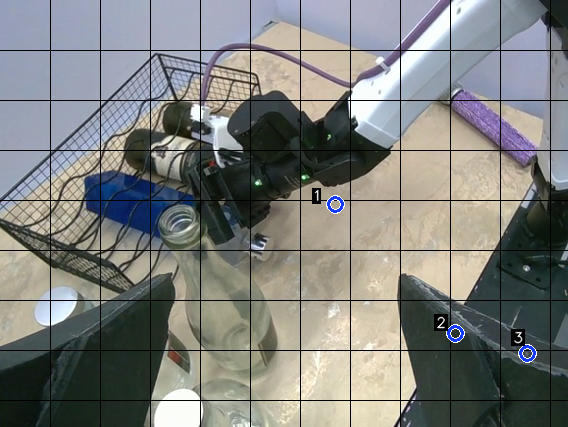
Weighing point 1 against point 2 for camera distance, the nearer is point 2.
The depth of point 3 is 7.1 cm.
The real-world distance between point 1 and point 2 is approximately 54.6 cm.
